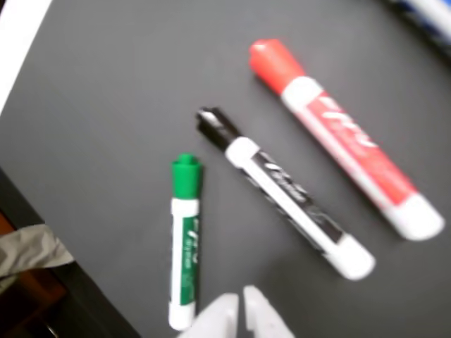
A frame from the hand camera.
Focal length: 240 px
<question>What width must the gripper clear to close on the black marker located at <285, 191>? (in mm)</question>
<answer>18 mm.</answer>
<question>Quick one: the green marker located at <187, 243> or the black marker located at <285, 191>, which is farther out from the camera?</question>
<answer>The green marker.</answer>
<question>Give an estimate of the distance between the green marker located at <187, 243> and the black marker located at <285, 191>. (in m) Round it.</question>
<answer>0.08 m.</answer>
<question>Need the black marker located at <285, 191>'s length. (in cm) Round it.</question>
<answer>13 cm.</answer>
